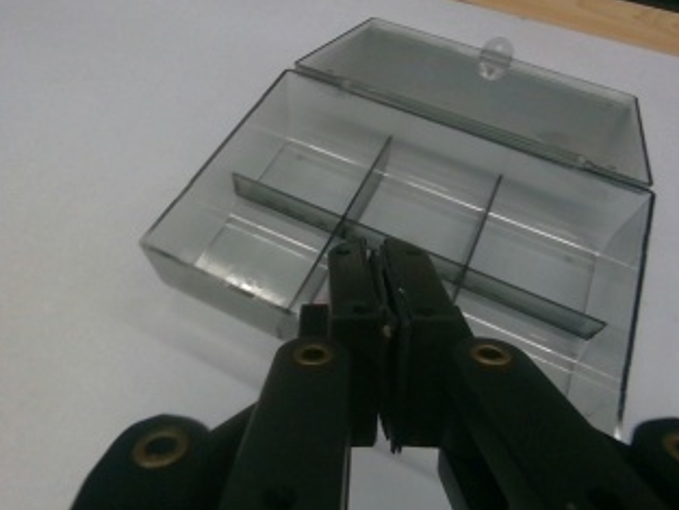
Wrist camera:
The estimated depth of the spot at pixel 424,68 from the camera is 312mm.
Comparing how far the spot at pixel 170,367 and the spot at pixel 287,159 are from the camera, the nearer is the spot at pixel 170,367.
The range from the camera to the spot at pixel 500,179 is 235mm.
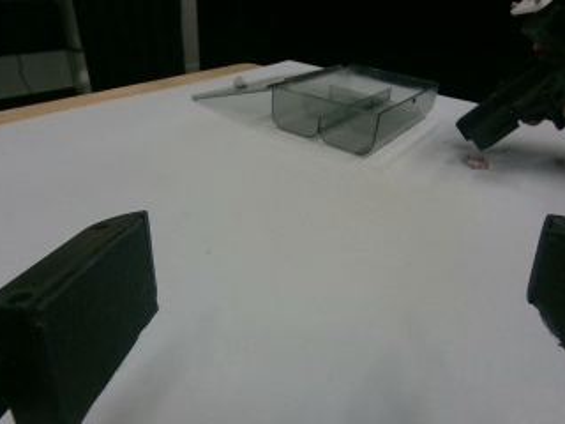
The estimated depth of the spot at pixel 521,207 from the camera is 304mm.
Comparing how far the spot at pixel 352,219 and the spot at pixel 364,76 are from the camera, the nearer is the spot at pixel 352,219.
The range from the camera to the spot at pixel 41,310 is 59mm.
